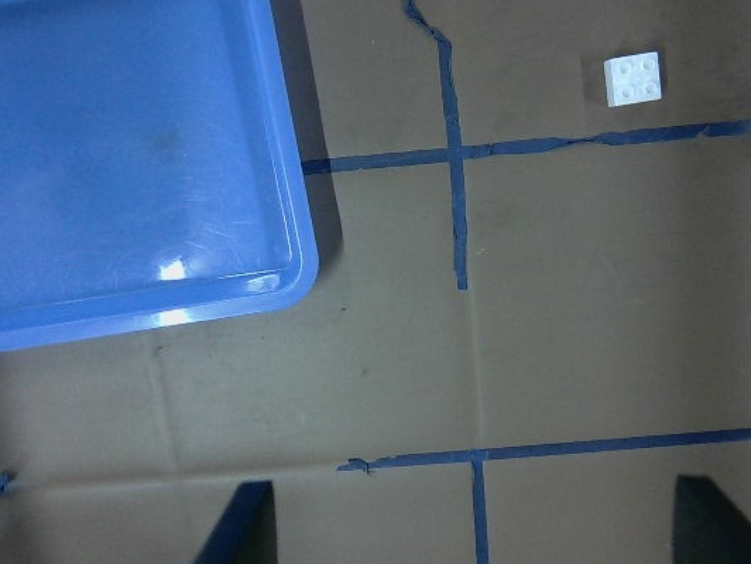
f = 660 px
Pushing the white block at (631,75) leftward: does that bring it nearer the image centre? Yes.
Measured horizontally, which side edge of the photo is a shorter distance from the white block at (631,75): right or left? Right.
